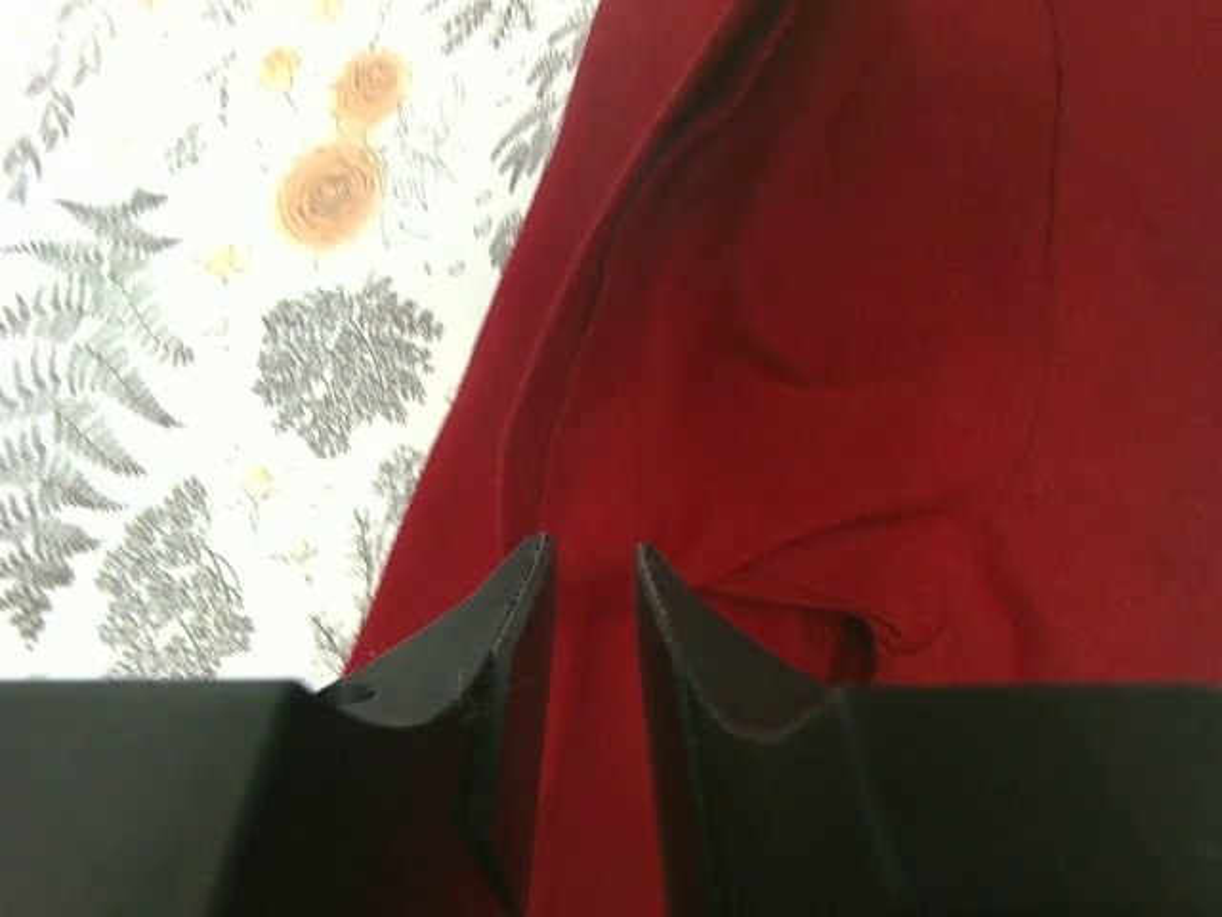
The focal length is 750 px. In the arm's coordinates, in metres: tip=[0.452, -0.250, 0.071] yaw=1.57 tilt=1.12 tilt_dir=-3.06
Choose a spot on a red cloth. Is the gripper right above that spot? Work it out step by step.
Red cloth: pixel (854, 325)
Spot straight below the gripper: (617, 573)
Error right in the picture ≈ 0.061 m
Error up in the picture ≈ 0.062 m
Picture right, in the arm's axes = (cos(yaw), sin(yaw)) = (cos(1.57), sin(1.57)) = (0.001, 1.000)
Picture up, in the arm's axes = (-sin(yaw), cos(yaw)) = (-1.000, 0.001)
Move = error right · picture right + error up · picture up = 0.061 · (0.001, 1.000) + 0.062 · (-1.000, 0.001) = (-0.062, 0.061) m
Goal = tip + move = (0.452, -0.250) + (-0.062, 0.061) = (0.390, -0.189) m
Distance to move = √((-0.062)² + 0.061²) = 0.087 m
Lined up (within 0.02 m)? 0.087 ≥ 0.02, so no
